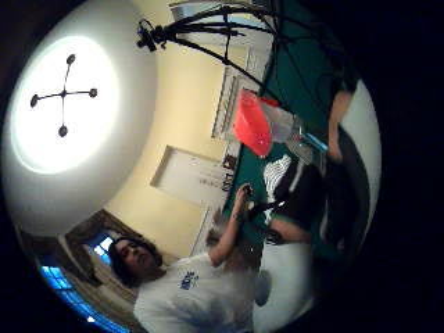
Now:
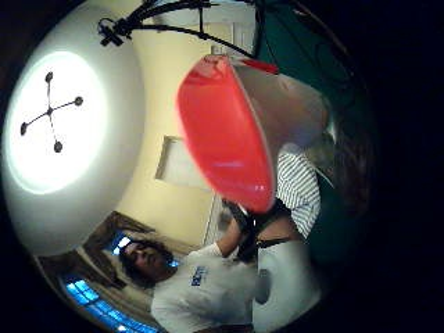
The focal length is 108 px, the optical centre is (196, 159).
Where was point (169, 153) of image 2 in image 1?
[168, 163]
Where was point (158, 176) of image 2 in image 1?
[153, 184]
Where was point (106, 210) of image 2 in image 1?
[95, 205]
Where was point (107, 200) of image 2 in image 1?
[98, 197]
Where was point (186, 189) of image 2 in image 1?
[179, 201]
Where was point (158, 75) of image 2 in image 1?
[172, 87]
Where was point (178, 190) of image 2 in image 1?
[171, 201]
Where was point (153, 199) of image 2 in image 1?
[144, 205]
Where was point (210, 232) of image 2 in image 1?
[197, 247]
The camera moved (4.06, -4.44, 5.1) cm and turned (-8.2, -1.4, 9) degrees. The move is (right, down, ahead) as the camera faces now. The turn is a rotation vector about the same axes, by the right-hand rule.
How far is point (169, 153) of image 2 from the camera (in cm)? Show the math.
In image 1: (168, 163)
Lens distortion: small
Without the rotation = (168, 163) rotated by (8.2, 1.4, -9) degrees = (170, 152)
Parallax in x = 170 - 169 = 1 px, too small to triangulate
Depth: about 366.7 cm
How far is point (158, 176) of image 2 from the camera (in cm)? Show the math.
In image 1: (153, 184)
Lens distortion: small
Without the rotation = (153, 184) rotated by (8.2, 1.4, -9) degrees = (160, 174)
Parallax in x = 160 - 158 = 2 px, too small to triangulate
Depth: about 355.7 cm
